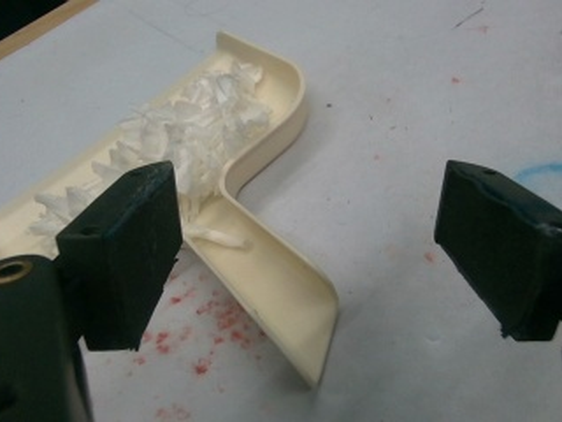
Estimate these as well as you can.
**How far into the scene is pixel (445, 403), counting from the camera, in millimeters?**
Depth: 114 mm.

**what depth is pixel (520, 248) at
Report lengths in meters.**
I'd estimate 0.077 m.

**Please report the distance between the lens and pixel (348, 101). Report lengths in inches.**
Approximately 7.7 in.

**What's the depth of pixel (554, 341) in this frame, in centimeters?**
The depth is 11.5 cm.

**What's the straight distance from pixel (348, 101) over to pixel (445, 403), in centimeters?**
roughly 14.3 cm

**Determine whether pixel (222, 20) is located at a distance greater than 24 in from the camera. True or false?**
false

